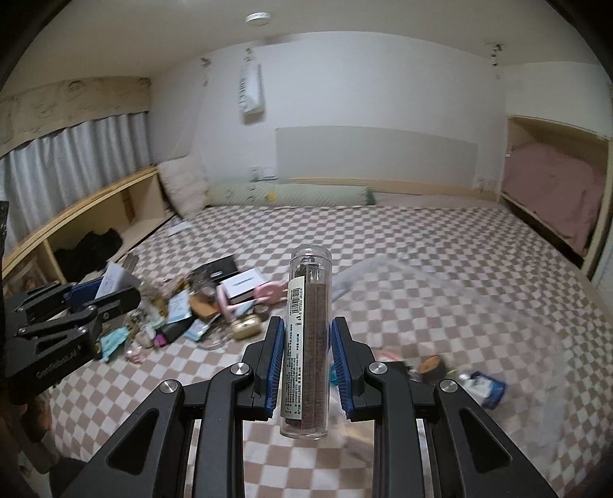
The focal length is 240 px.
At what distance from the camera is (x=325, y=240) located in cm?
87.2

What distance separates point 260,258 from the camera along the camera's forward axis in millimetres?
793

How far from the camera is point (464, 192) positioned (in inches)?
44.79

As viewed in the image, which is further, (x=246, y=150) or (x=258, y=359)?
(x=246, y=150)

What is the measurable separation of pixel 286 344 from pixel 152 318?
56.8 cm

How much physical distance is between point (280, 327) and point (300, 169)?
123.3cm

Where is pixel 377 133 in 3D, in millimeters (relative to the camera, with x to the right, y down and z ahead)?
(353, -675, 1056)

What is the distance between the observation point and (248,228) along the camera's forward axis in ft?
3.31

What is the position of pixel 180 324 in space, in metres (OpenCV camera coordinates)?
(-0.320, 0.151, 0.516)

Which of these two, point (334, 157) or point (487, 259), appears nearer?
point (487, 259)

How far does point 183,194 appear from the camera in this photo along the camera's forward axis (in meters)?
1.04

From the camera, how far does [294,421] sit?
9.4 cm

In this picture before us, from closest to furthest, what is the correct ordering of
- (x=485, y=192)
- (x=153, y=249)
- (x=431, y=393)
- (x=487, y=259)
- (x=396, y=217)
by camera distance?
(x=431, y=393)
(x=487, y=259)
(x=153, y=249)
(x=396, y=217)
(x=485, y=192)

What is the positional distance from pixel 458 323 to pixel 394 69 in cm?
118.6

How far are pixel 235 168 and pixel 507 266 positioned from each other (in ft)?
4.62

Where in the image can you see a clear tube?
[307, 345]

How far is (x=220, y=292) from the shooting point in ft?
1.72

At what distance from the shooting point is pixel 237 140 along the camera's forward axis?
1.15 m
